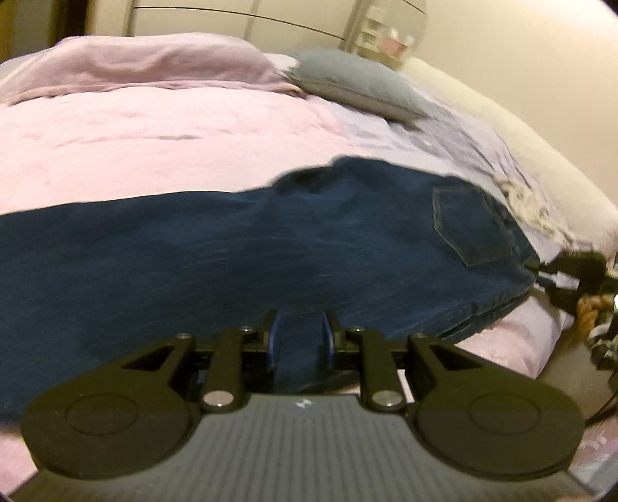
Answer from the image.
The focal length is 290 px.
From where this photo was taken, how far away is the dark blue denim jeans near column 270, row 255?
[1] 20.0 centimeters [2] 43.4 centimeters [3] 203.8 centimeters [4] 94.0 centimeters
1
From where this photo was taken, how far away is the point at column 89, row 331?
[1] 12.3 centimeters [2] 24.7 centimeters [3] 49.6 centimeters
1
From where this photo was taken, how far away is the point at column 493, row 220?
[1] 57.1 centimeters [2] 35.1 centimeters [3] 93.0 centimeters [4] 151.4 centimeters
2
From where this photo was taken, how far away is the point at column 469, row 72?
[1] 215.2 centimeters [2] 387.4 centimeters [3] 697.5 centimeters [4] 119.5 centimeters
4
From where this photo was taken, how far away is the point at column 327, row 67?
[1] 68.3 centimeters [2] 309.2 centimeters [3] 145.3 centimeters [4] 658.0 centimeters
1
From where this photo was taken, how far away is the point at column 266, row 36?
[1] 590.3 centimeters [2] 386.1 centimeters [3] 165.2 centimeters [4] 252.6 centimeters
3
